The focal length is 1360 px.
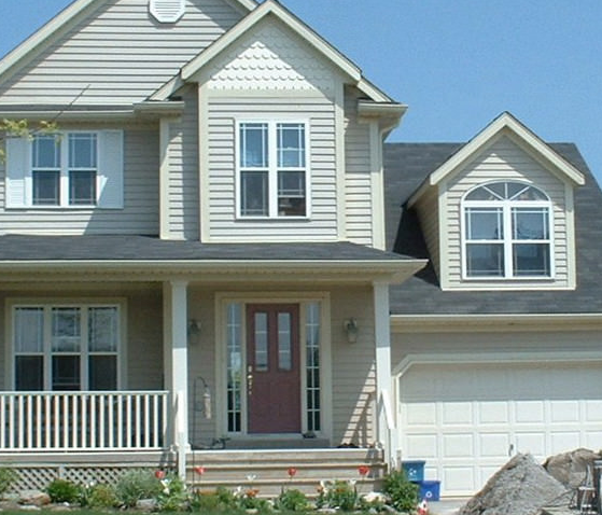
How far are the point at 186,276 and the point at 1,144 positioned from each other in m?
4.37

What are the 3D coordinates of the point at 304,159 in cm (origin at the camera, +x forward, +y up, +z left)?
(2207, 159, -5)

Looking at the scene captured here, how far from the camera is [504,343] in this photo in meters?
23.1

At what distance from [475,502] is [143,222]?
24.2ft

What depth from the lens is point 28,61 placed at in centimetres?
2312

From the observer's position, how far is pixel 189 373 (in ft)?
72.7

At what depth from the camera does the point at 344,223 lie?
72.5 feet

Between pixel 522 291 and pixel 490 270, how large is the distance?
0.65 meters

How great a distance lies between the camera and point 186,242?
21734 millimetres

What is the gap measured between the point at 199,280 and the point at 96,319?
103 inches

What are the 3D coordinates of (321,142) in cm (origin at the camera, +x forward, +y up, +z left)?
(2209, 187, -33)

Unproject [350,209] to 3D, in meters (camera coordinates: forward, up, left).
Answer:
(22.41, 0.79, -0.82)

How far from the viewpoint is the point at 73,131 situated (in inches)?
902

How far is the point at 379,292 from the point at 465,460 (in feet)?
12.3

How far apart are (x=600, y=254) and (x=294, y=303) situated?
19.2 ft

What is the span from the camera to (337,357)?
22.4 meters

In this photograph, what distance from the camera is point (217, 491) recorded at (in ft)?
63.1

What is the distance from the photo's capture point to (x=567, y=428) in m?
23.1
